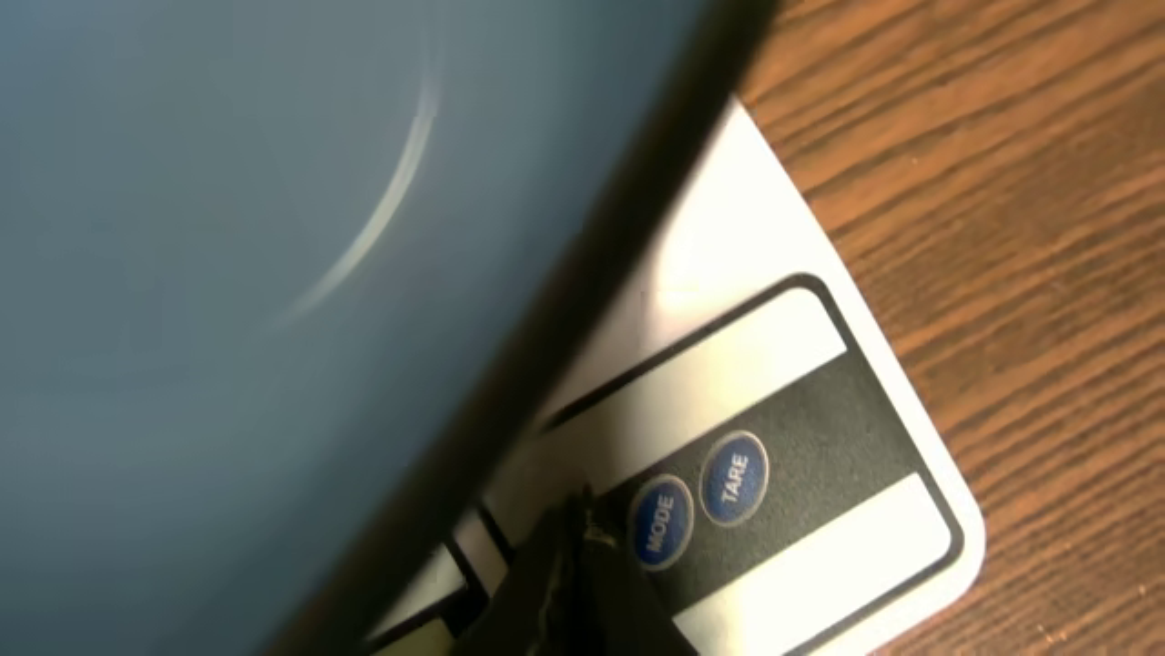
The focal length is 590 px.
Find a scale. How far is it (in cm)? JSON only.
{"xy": [738, 425], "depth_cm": 9.8}
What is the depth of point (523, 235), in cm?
10.9
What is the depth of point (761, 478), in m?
0.098
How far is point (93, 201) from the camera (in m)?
0.105
